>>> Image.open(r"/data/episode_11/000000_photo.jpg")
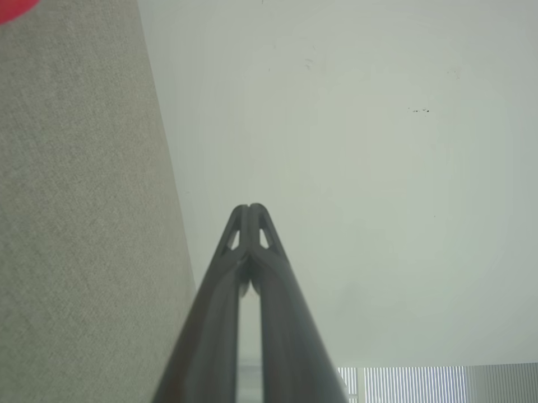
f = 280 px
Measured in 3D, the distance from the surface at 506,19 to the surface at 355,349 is 119.3 centimeters.
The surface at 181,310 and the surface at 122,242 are 23.1 centimeters apart.
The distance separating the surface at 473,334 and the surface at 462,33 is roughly 102.1 centimeters.
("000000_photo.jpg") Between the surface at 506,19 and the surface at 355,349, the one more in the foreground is the surface at 506,19.
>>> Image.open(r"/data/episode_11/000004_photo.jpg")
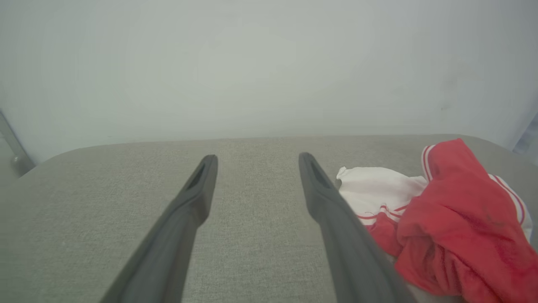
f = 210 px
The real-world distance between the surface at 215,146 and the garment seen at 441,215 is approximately 37.7 centimeters.
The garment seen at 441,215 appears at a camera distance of 18.1 centimeters.
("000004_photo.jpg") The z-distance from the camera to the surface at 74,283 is 19.0 centimeters.
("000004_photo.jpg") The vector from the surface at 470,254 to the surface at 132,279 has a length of 23.7 centimeters.
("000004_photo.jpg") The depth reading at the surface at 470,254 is 15.9 centimeters.
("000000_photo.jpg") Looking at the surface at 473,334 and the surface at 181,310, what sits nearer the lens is the surface at 181,310.
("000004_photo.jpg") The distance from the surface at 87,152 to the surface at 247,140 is 33.5 centimeters.
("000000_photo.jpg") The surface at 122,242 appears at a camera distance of 26.2 centimeters.
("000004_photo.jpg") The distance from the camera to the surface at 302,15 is 53.1 centimeters.
